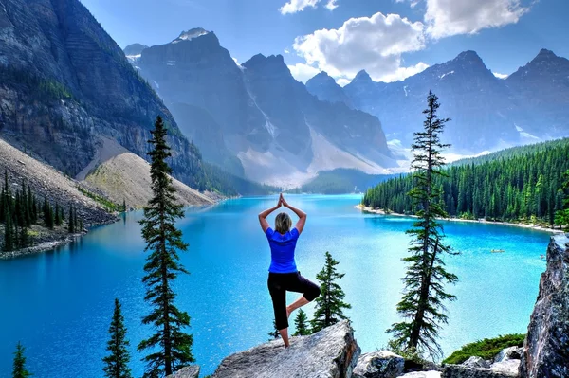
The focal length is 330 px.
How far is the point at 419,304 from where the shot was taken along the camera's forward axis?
72.1 feet

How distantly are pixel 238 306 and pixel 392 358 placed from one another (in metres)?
32.6

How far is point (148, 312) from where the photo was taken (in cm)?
3866

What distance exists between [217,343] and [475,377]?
92.2 ft

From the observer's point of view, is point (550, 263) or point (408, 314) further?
point (408, 314)

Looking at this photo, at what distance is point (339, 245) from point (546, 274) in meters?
71.1

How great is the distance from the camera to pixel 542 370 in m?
6.15

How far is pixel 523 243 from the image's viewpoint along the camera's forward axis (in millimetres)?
79750

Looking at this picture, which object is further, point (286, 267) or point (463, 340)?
point (463, 340)

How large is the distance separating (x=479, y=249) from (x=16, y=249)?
330 ft

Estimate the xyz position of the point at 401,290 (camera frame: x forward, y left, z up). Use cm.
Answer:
(4516, -1581, -1370)

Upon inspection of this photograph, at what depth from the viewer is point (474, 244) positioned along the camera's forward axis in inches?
3110

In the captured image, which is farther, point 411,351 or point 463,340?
point 463,340

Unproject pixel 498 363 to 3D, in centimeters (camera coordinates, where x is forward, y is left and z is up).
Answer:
(1136, -726, -593)

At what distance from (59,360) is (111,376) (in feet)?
33.2

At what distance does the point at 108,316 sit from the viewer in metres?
38.4

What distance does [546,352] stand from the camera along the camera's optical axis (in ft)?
20.2

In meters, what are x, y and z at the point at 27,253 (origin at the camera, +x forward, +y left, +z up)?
(72.06, 55.26, -13.89)

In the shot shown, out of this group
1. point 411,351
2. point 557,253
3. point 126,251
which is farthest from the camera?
point 126,251

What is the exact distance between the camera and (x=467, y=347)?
1986 cm

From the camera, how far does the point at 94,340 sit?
32688mm

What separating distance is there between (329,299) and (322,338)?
654 inches

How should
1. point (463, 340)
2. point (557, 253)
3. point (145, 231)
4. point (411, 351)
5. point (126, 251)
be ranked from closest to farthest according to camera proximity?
point (557, 253), point (411, 351), point (145, 231), point (463, 340), point (126, 251)
